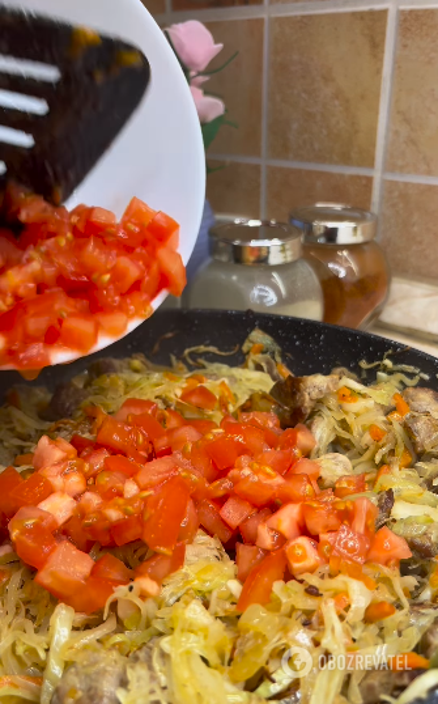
> Camera distance of the spice jar located at [256, 271] in cm?
Around 56.7 cm
> Tell me: the surface at [416, 212] or the piece of meat located at [301, 395], which is nearer the camera?
The piece of meat located at [301, 395]
> Could you check if the beige tile located at [326, 87] is closer to the camera than 100 cm?
Yes
